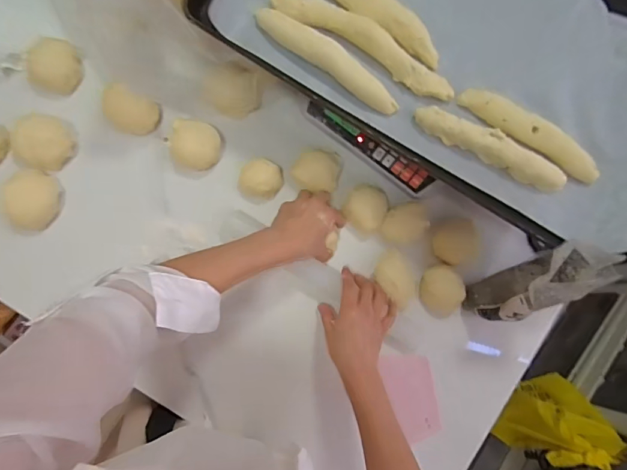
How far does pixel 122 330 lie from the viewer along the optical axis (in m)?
0.318

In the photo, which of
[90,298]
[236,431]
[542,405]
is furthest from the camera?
[542,405]

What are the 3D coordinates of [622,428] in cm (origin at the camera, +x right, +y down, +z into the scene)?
(77.2, 49.4, 111.0)

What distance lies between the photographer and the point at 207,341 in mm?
562

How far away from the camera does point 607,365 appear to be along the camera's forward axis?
1273 millimetres

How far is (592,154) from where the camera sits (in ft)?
1.982

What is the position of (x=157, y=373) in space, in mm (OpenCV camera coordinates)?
(-209, 186, 553)

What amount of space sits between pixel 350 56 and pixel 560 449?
43.28 inches

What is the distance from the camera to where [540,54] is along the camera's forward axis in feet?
2.028

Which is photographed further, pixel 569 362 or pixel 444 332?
pixel 569 362

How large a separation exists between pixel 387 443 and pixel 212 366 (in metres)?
0.242

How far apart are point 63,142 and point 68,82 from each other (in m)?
0.085

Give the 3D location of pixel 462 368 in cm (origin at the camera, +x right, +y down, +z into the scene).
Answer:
(21.9, 20.1, 64.8)

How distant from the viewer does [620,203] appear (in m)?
0.581

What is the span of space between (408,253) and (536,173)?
18.4cm

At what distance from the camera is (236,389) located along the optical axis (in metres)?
0.542

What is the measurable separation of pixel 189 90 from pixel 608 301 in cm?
150.4

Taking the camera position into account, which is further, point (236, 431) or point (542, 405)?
point (542, 405)

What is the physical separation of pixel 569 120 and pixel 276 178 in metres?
0.391

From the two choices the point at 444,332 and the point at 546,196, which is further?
the point at 444,332

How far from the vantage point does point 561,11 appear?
61.3cm

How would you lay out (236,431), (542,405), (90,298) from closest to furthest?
1. (90,298)
2. (236,431)
3. (542,405)

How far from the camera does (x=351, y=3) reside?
0.557 meters
